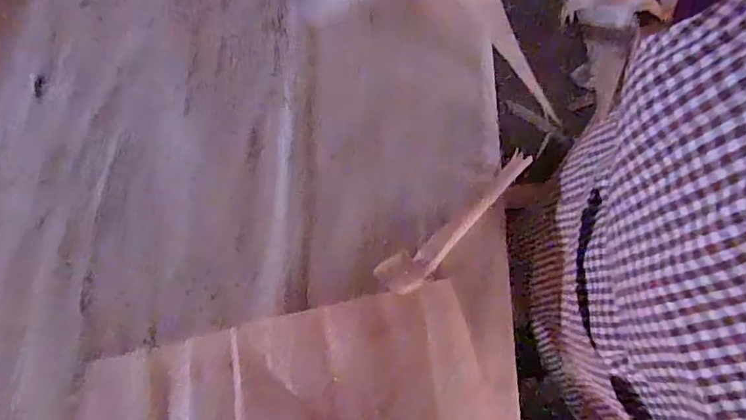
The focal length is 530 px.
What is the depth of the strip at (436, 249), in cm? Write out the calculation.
Edge pixels: (380, 284), (533, 159)
Actual span ~ 20.0 cm
Span in the image = sqrt((533 - 380)**2 + (284 - 159)**2) = 198 px
Distance = focal length * actual span / span in the image = 530 * 20.0 / 198 = 53.5 cm
